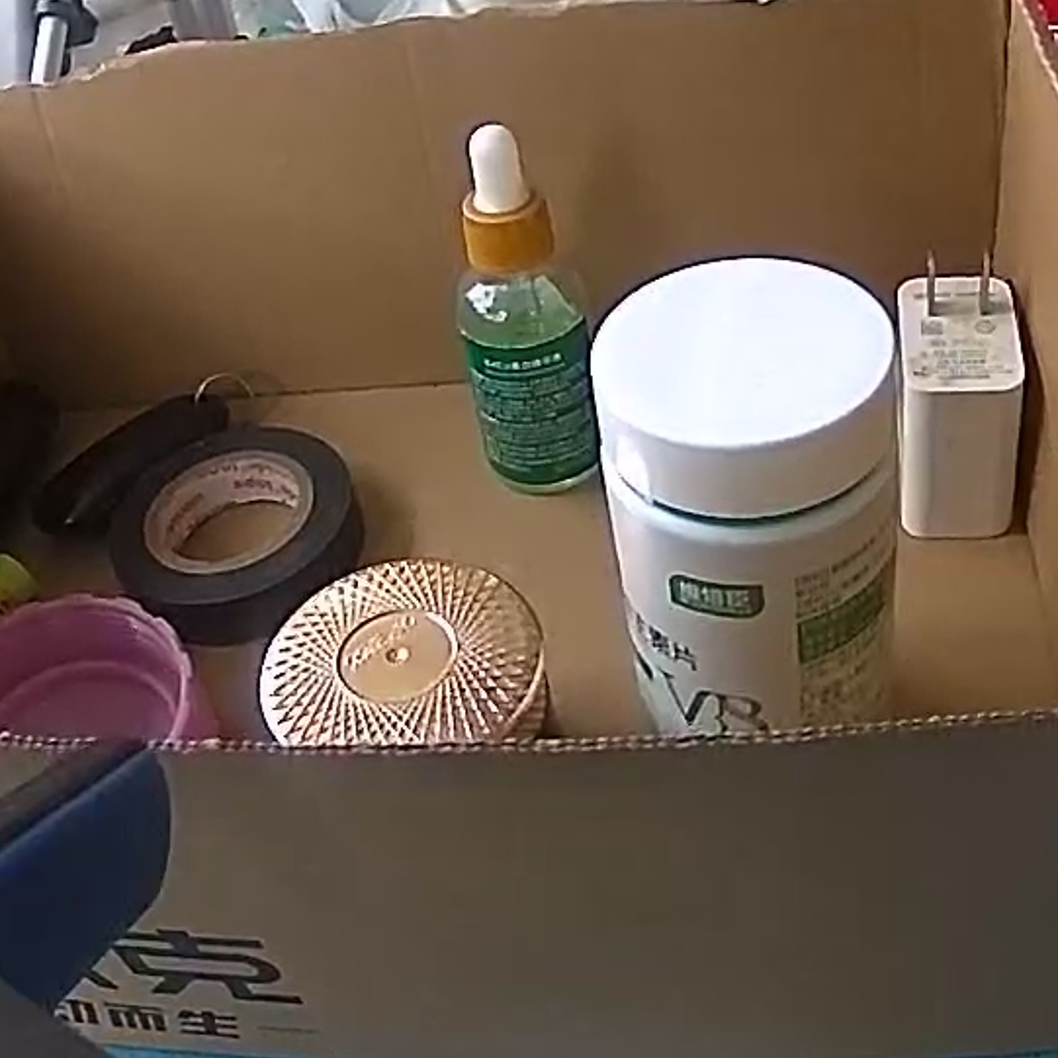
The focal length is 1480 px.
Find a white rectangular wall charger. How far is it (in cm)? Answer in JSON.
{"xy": [965, 423], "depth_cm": 34.0}
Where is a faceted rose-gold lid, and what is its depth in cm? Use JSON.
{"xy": [403, 658], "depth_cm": 29.5}
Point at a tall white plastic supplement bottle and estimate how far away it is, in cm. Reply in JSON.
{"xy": [749, 521], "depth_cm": 24.7}
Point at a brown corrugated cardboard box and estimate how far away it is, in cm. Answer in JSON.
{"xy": [413, 902], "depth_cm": 21.6}
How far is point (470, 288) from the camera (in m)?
0.37
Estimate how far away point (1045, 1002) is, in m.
0.24
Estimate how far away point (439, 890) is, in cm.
21.3
